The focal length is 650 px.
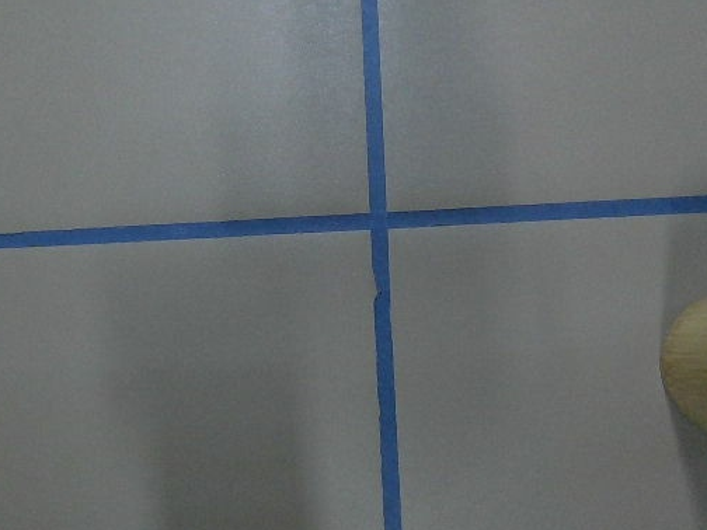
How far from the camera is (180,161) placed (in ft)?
1.288

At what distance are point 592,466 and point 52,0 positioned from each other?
432mm

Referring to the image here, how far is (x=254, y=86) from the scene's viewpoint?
1.297 ft

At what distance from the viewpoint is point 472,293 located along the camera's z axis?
0.383 metres

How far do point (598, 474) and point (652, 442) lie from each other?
0.036 m

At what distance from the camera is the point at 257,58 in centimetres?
39.7

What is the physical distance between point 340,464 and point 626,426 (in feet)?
0.537

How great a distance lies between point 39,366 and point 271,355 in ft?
0.465

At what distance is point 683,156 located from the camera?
0.387 metres

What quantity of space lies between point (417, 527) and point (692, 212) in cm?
24.1

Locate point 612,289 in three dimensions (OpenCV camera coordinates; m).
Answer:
(0.149, 0.014, 0.382)

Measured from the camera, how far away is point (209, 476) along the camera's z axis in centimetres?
37.7

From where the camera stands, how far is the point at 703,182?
0.386m

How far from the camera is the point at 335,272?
0.386 m

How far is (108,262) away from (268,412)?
13.3 cm

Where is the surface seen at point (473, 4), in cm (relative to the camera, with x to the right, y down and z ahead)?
(7.2, -15.8, 39.7)

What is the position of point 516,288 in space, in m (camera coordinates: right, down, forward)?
(0.095, 0.013, 0.383)

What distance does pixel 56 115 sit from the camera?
39.6 cm
